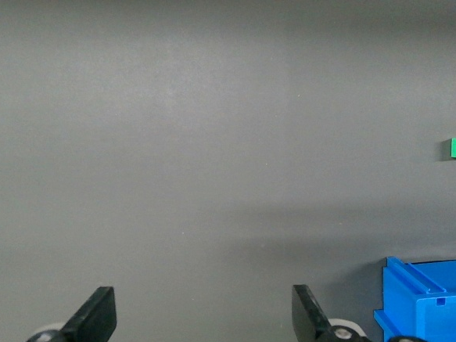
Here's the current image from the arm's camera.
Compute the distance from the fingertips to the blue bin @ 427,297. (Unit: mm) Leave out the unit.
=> 443
